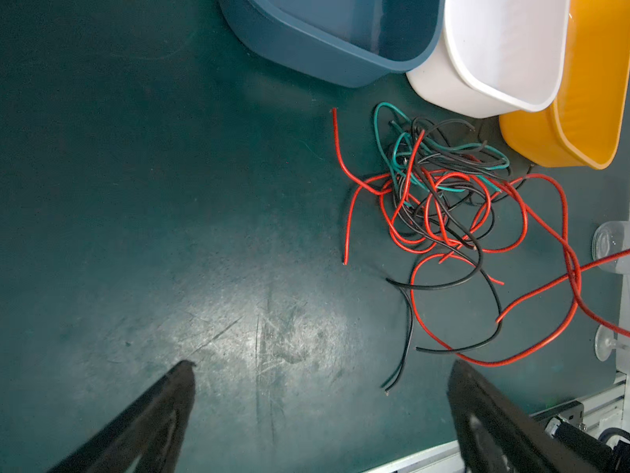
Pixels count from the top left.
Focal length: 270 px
[request] In camera depth, does carrying the blue tub @ (291, 36) to the yellow plastic tub @ (538, 138) take it farther from the lens or closer to the lens?
[reply] Farther
[request] With the blue tub @ (291, 36) as the goal, is the required motion of the yellow plastic tub @ (538, 138) to the left or to the right in the image?
[reply] Left
[request] is the gripper left of the white plastic tub @ (491, 71)?
[reply] Yep
[request] Based on this camera view, which vertical direction (down or up) decreases the gripper's distance from the white plastic tub @ (491, 71)?
[reply] Up
[request] To land on the yellow plastic tub @ (538, 138), should the blue tub @ (291, 36) move up or down on screen?
[reply] Down
[request] is the white plastic tub @ (491, 71) farther from the camera than the blue tub @ (291, 36) or closer? one word please
[reply] Farther
